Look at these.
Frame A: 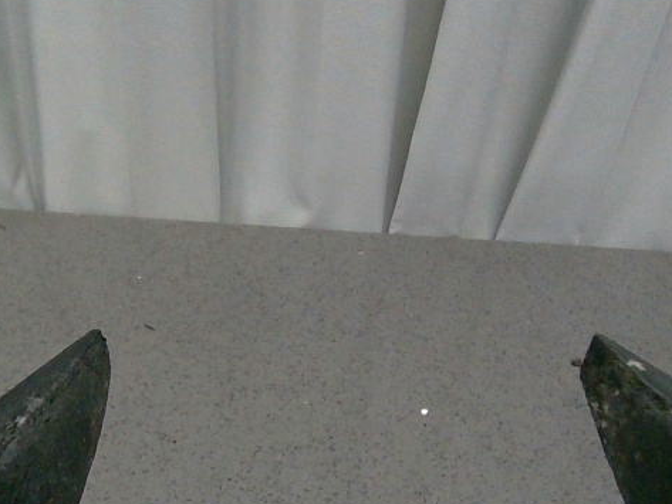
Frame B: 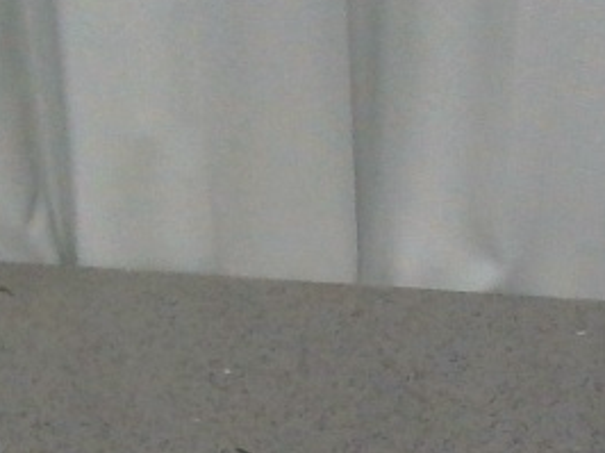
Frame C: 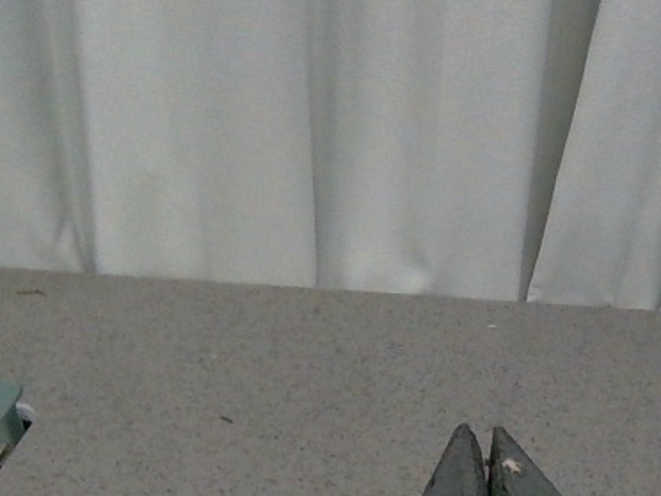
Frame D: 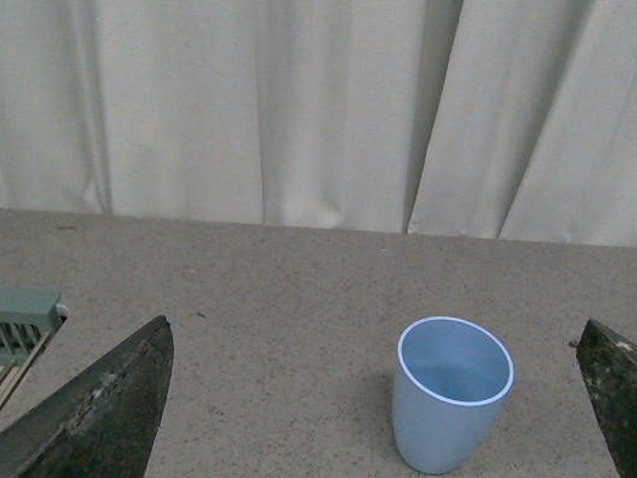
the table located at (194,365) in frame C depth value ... 558 mm.
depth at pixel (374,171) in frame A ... 629 mm.
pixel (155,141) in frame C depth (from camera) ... 627 mm.
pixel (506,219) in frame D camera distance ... 641 mm.
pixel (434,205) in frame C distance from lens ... 622 mm.
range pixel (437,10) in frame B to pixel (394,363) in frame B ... 222 mm.
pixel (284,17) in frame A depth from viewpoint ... 540 mm.
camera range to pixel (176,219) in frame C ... 659 mm.
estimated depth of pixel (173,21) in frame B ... 610 mm.
